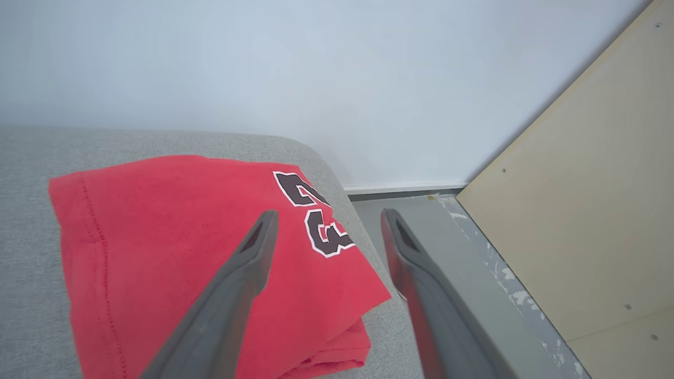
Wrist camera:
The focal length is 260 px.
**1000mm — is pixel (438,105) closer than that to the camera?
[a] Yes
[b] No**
[a] Yes

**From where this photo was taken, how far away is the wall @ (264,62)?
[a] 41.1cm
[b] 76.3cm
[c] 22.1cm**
[a] 41.1cm

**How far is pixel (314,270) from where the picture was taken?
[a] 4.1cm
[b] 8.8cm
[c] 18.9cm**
[c] 18.9cm

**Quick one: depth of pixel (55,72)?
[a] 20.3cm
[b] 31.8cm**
[b] 31.8cm

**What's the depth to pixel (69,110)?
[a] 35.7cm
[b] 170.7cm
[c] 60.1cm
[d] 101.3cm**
[a] 35.7cm

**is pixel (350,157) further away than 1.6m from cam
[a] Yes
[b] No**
[b] No

